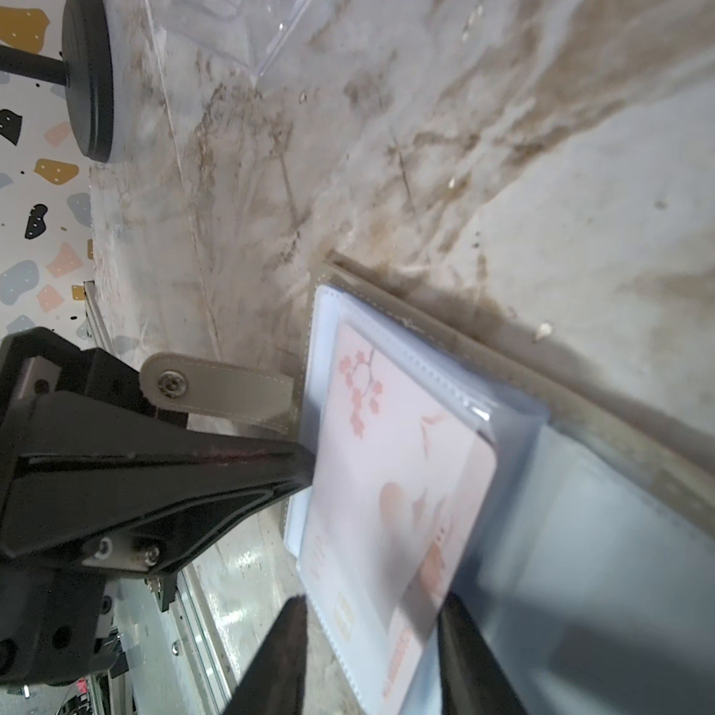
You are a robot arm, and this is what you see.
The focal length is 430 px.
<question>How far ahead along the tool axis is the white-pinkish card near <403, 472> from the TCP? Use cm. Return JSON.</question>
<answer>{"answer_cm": 1.2}</answer>
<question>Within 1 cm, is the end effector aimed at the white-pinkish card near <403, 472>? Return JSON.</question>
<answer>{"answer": false}</answer>
